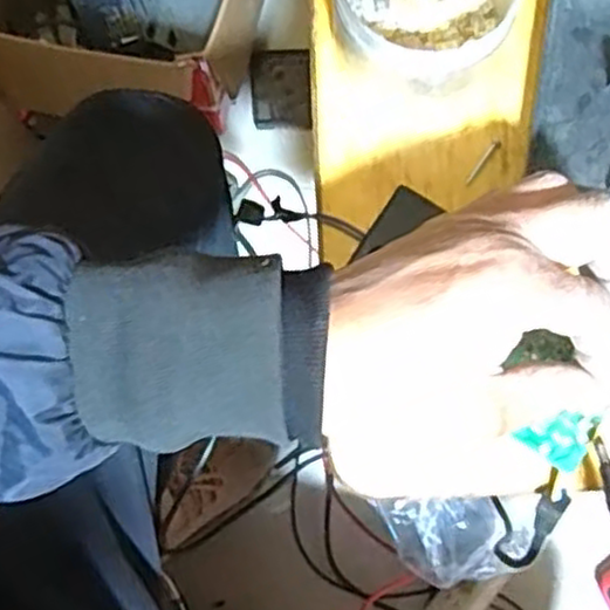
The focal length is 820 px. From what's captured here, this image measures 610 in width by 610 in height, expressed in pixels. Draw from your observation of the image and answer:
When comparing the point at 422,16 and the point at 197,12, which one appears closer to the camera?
the point at 422,16

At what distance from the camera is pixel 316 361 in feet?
0.90

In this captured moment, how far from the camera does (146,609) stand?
19.53 inches

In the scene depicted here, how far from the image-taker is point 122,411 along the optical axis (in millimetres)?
280

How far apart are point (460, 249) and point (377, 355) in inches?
1.80

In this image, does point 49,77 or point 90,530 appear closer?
point 90,530

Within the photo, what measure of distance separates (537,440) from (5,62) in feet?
2.15

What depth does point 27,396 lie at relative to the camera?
0.874ft

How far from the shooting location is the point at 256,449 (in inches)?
34.20

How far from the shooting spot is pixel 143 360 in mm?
270

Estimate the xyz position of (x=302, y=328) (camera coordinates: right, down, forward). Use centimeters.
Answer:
(-0.1, 0.8, 27.5)

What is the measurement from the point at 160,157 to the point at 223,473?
425 mm

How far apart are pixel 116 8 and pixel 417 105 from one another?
57.0 cm

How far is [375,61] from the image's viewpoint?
0.36 m

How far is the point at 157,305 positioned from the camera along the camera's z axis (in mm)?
277

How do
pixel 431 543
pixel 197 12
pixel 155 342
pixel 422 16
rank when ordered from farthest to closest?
pixel 197 12 → pixel 431 543 → pixel 422 16 → pixel 155 342

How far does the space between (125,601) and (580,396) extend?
0.30 metres

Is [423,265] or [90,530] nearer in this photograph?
[423,265]

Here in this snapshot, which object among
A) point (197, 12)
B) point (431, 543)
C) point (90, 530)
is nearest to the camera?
point (90, 530)

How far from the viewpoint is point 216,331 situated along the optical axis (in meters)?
0.27

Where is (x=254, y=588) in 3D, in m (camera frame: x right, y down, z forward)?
(-0.054, 0.307, 0.911)

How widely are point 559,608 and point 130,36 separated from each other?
0.76 metres

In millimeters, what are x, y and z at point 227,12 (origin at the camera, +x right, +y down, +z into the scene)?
(-74, -281, 781)
